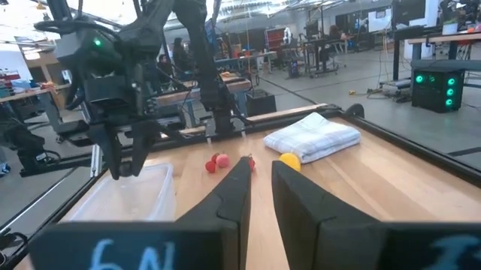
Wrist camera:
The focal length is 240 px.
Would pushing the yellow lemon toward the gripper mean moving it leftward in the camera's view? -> yes
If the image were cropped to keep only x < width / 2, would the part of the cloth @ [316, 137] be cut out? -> yes
